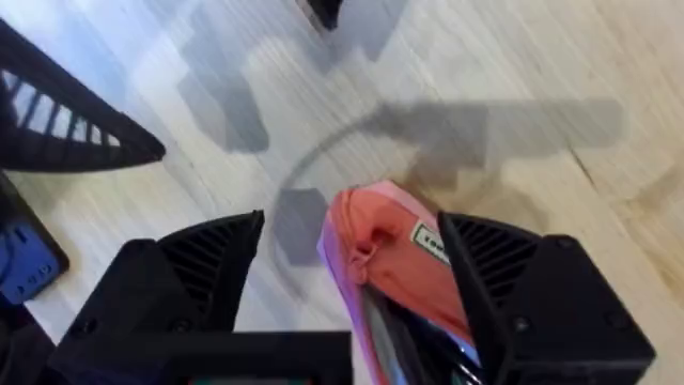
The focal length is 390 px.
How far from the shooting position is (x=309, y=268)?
0.984ft

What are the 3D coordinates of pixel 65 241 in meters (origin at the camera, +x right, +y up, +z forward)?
(-0.242, -0.047, 0.336)

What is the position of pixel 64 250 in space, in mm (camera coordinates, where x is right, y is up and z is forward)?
(-244, -55, 338)

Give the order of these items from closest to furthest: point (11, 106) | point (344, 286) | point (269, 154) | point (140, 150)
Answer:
point (11, 106) < point (140, 150) < point (344, 286) < point (269, 154)

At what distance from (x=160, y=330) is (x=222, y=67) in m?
0.223

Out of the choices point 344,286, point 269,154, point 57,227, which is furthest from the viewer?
point 57,227

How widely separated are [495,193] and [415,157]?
0.194 ft

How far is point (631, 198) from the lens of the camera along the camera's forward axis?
0.253 m

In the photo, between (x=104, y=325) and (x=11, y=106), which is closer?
(x=104, y=325)

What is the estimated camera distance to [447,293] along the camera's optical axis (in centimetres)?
20.8

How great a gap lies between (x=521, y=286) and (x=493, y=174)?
15.5cm

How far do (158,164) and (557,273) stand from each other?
286mm

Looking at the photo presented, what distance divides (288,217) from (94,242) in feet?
0.571

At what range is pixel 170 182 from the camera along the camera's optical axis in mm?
309

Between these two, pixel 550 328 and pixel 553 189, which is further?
pixel 553 189

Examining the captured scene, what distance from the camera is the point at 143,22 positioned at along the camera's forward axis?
0.956ft

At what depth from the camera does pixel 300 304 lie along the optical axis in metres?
0.306

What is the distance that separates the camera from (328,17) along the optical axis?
0.172 meters

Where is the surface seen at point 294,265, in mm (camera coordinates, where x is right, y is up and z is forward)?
(-40, -61, 302)

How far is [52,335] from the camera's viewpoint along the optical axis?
0.357m

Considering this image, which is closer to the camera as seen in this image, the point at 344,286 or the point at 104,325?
the point at 104,325

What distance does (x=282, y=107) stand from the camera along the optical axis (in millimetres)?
283

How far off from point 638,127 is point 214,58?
0.289 metres
